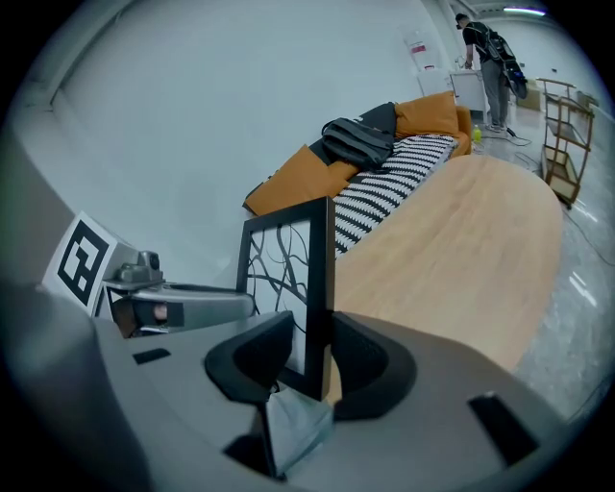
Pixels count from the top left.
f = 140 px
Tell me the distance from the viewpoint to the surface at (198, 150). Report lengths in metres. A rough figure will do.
0.68 m.

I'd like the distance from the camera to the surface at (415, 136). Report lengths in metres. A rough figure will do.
0.77 m.

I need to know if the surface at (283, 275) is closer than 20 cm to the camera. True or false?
True.

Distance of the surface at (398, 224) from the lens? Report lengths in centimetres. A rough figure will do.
40 cm.

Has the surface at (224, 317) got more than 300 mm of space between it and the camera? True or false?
False.

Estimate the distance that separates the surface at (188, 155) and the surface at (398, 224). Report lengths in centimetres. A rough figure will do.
117 cm.

